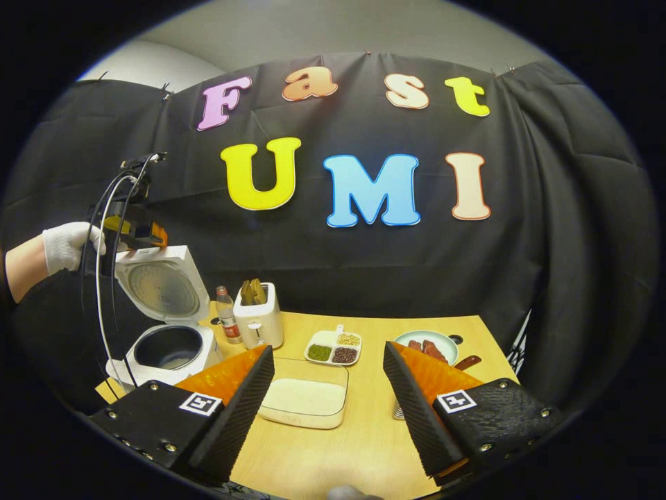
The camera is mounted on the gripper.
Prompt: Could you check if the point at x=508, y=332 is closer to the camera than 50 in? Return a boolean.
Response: True

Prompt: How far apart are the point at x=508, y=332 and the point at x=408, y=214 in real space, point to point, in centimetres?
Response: 74.6 cm.

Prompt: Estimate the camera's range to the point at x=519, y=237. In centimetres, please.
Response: 64.4 cm.

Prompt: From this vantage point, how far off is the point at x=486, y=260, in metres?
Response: 0.729 m.

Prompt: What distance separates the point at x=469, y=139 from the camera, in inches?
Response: 25.3 in.

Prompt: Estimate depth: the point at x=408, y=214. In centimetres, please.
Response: 75.0 cm.

